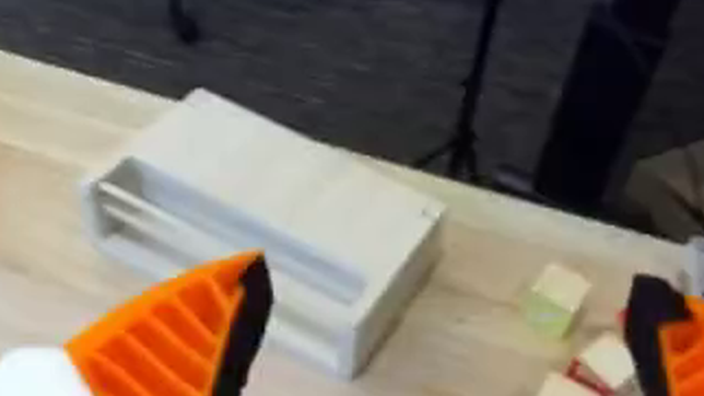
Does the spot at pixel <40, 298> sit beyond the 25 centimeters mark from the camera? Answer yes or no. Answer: Yes.
